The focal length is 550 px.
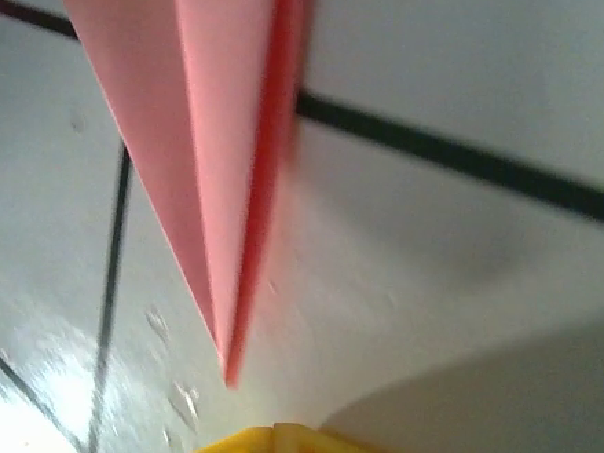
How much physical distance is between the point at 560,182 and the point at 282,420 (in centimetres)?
5.7

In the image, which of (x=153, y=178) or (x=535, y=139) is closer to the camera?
(x=535, y=139)

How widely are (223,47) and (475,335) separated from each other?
0.055 m

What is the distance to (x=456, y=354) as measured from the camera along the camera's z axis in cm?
7.2

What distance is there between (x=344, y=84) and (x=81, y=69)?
0.063m

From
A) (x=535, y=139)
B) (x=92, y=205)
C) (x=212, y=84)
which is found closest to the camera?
(x=535, y=139)

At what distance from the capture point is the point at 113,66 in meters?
0.103

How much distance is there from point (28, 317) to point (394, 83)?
0.385 ft

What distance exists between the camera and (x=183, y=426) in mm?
106

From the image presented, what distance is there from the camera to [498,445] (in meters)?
0.070

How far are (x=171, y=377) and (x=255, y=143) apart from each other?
52 mm

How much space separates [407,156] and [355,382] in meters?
0.034

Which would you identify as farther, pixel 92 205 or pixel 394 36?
pixel 92 205

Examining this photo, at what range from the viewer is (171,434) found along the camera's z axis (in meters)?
0.109

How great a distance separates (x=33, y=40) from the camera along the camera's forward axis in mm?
120

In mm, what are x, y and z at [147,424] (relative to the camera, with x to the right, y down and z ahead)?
(-33, 43, 114)

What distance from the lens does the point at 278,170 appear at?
0.277 feet

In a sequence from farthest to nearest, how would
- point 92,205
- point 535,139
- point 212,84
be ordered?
point 92,205 > point 212,84 > point 535,139

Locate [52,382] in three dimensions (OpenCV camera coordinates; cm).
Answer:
(-6.6, 4.1, 13.7)

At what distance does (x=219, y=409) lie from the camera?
0.099 m

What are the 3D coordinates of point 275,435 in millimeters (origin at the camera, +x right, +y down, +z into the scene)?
(-4, 32, 83)

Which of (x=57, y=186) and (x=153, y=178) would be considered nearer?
(x=153, y=178)

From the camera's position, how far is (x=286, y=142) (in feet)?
0.272
